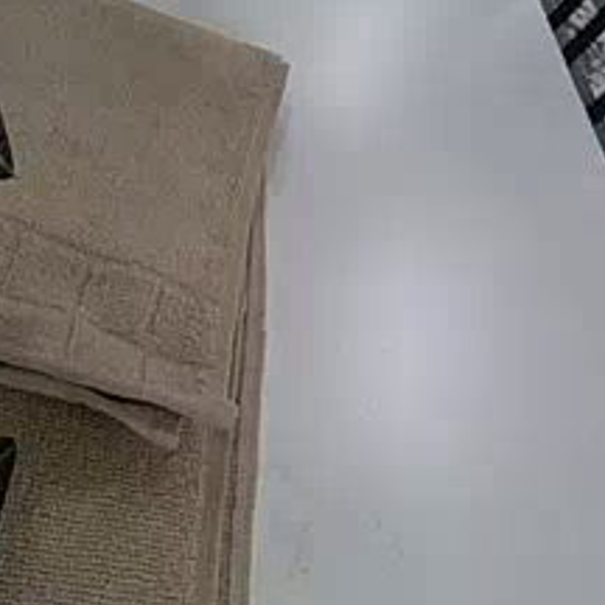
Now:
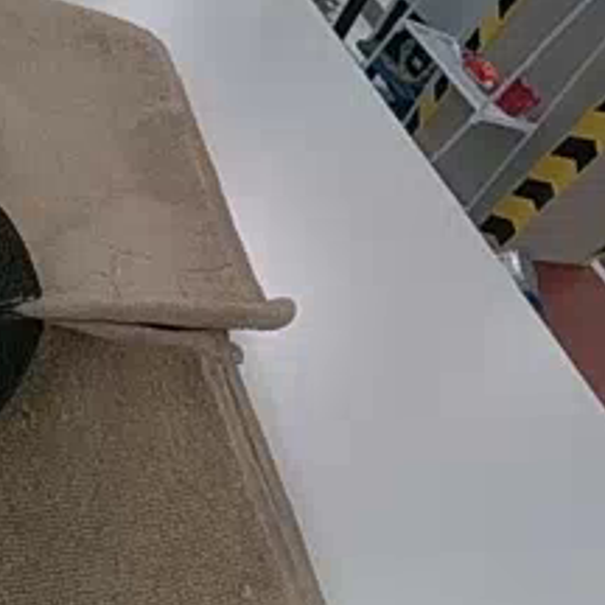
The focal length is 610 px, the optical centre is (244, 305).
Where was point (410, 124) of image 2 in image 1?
out of view
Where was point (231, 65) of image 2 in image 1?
[444, 262]
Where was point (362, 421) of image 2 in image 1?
out of view
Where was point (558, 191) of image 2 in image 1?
out of view
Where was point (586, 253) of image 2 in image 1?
out of view
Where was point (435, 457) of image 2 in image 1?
out of view
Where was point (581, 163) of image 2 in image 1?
out of view
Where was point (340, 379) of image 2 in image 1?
out of view
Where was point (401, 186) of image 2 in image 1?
out of view
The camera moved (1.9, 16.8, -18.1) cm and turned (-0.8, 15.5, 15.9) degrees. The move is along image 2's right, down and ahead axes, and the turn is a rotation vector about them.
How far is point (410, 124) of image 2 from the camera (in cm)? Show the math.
Match in image 1: out of view, so can't triangulate
Depth by eye ≈ 267.8 cm
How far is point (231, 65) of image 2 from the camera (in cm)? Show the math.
Match in image 1: (444, 262)
Lens distortion: small
Without the rotation = (444, 262) rotated by (0.8, -15.5, -15.9) degrees = (255, 227)
Shift in y = 227 - 65 = 162 px
Pixels from centre = 227 - 305 = -78 px
Depth = (focal length × move down - pixels from centre × move ahead) / shift = (610 × 16.8 - (-78) × (-18.1)) / 162 = (10248 - 1411.8) / 162 = 8836.2 / 162 = 54.5 cm
